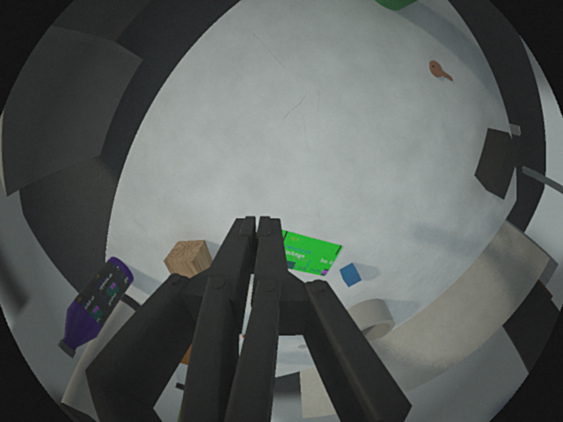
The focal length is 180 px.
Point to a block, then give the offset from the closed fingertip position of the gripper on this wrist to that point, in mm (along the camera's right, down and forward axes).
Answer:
(188, 258), offset (-88, 37, 76)

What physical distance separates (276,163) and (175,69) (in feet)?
0.496

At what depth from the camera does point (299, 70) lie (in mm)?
135

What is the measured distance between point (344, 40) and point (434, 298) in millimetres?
514

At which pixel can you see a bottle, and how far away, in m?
(102, 299), 0.165 m

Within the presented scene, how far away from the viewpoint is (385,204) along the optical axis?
0.193 metres

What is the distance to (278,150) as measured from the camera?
16.9 cm

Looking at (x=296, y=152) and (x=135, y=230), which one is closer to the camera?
(x=296, y=152)

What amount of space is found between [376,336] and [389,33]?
0.463 metres

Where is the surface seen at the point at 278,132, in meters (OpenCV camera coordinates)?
(-0.003, -0.074, 0.162)

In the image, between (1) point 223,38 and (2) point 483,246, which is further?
(2) point 483,246

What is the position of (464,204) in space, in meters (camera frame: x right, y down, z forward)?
(0.295, -0.011, 0.193)

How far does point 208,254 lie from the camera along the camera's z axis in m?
0.217

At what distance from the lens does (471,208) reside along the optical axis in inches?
7.74

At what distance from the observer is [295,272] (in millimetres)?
234

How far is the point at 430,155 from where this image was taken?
165mm

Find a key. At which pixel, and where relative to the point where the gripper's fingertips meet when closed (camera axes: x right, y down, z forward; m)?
[435,72], offset (0.195, -0.177, 0.013)

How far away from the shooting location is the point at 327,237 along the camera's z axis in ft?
0.693

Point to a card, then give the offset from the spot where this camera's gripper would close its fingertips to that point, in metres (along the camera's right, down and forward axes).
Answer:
(310, 253), offset (0.048, 0.038, 0.116)

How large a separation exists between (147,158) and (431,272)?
477 millimetres

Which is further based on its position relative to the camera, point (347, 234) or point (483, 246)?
point (483, 246)
